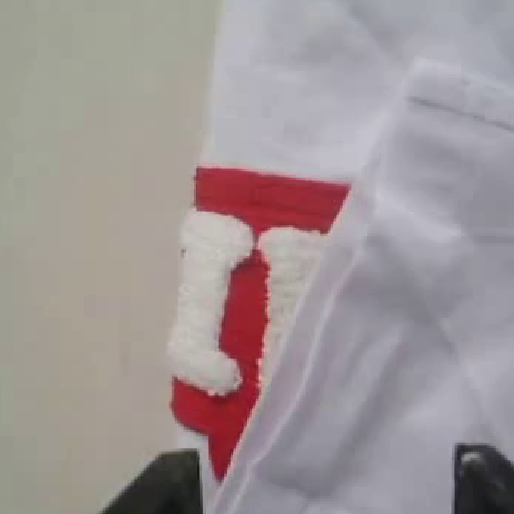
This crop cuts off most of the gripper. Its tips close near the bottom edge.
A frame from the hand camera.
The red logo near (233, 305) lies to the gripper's left.
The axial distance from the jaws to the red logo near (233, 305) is 66 mm.
